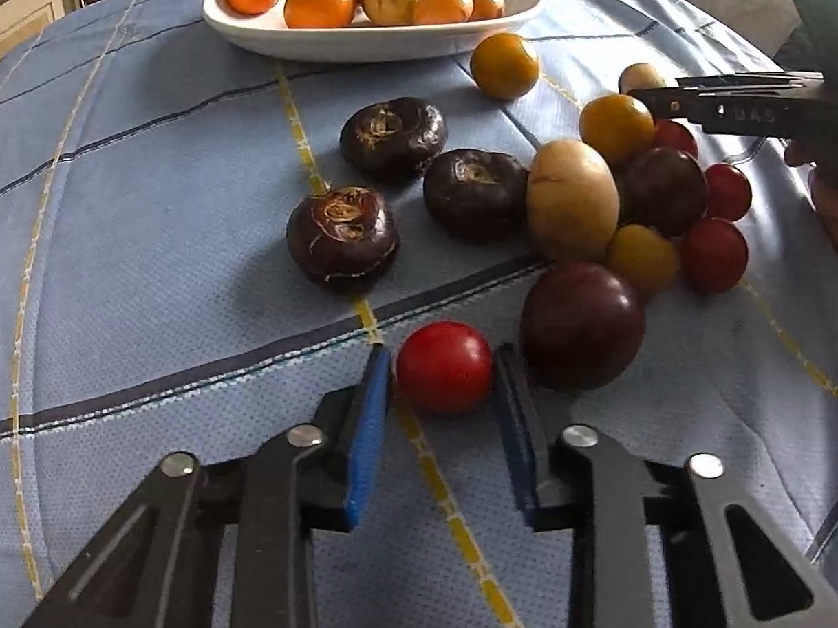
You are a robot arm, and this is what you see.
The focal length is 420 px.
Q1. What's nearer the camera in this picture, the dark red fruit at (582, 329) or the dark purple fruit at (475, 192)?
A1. It's the dark red fruit.

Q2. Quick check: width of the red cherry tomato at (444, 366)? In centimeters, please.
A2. Roughly 2.6 centimeters.

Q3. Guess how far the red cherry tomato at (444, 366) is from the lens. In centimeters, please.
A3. Its depth is about 10.9 centimeters.

